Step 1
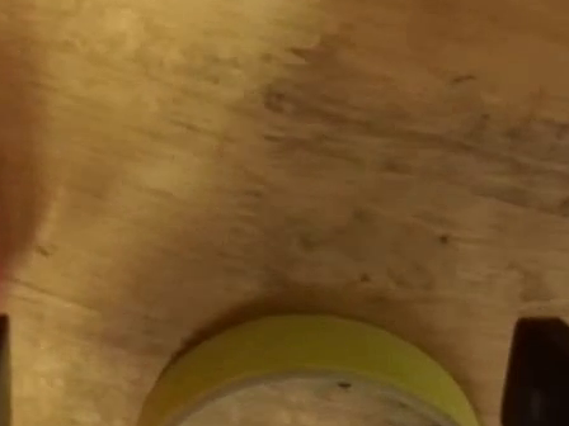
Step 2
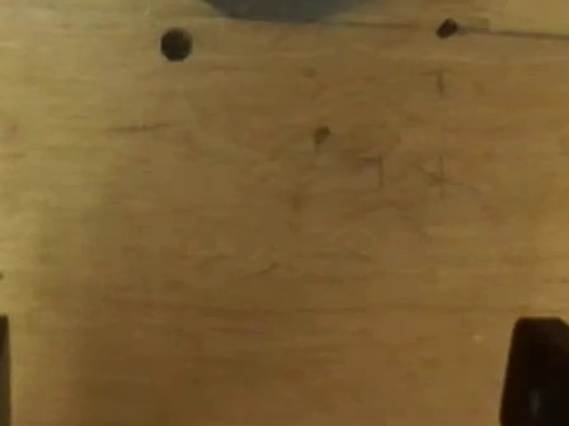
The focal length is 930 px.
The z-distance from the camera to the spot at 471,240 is 284 mm.
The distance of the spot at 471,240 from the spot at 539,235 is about 20 mm.
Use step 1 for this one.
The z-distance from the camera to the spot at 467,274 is 214 mm.
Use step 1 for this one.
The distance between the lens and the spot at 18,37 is 193 mm.
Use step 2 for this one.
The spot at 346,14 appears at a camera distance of 276 mm.
